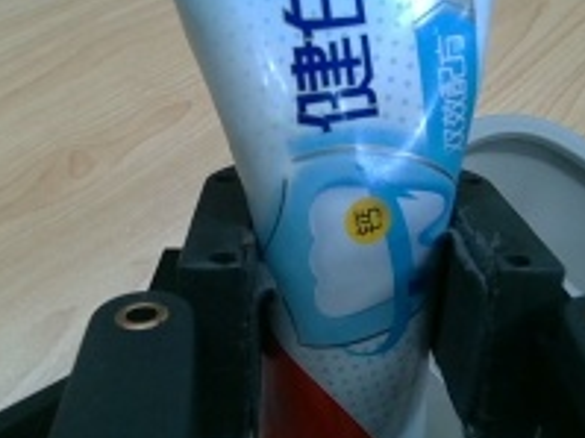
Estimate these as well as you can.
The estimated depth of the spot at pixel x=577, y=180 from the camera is 6.0 in.
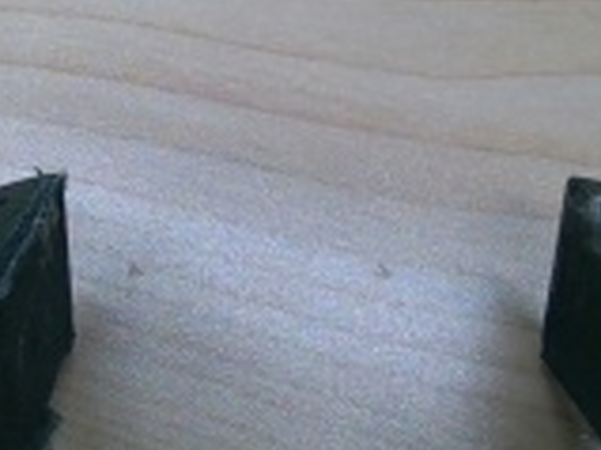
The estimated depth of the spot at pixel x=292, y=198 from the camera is 4.5 in.
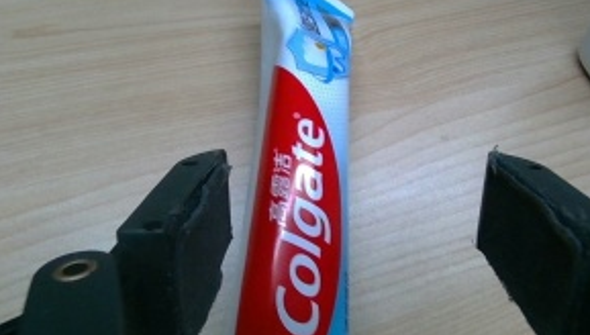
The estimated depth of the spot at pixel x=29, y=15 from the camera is 9.2 in.
